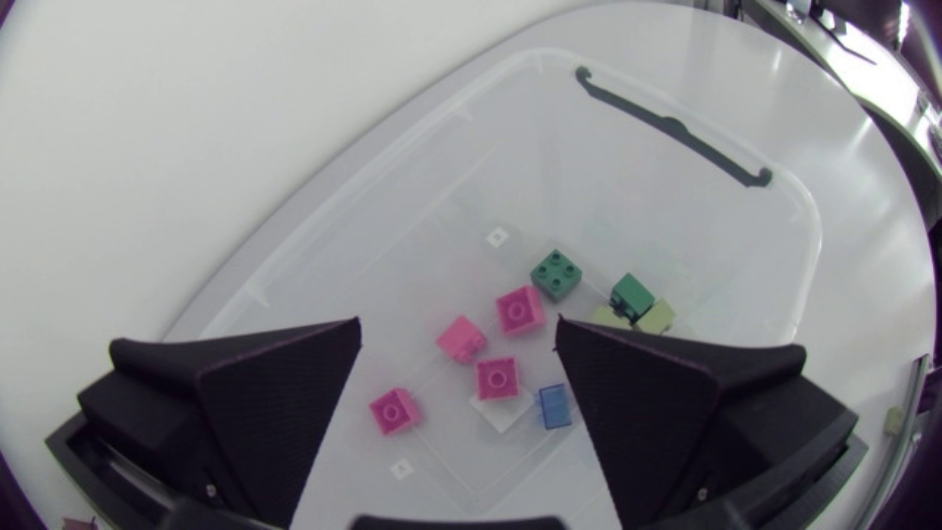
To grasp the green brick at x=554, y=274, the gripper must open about 3.4 cm.
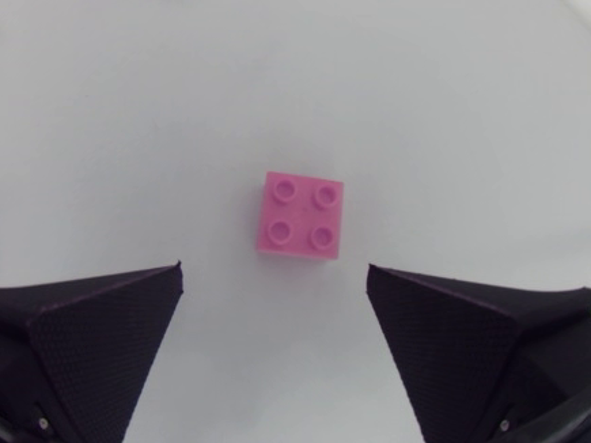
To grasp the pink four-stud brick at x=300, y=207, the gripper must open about 3.0 cm.
